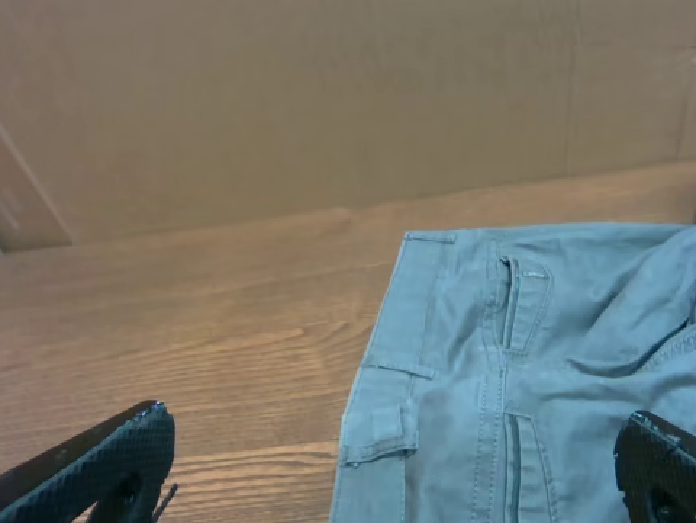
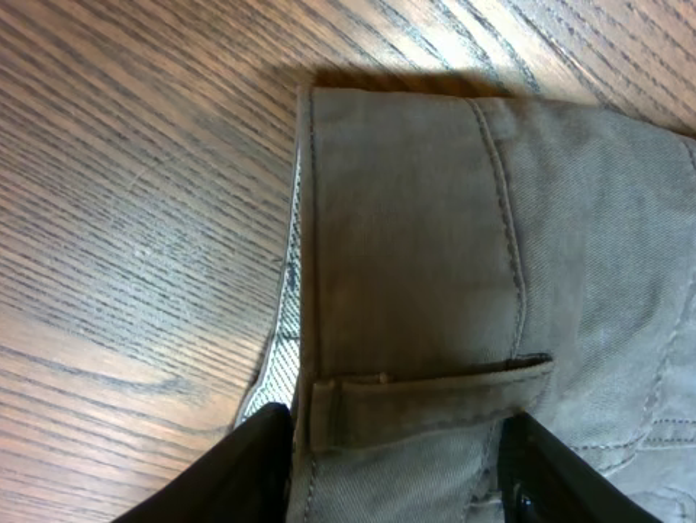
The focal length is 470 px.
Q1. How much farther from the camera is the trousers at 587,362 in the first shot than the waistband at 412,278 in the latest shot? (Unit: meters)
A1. 0.212

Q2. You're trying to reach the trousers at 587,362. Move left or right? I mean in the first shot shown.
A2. right

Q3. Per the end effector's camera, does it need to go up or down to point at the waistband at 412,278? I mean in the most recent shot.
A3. up

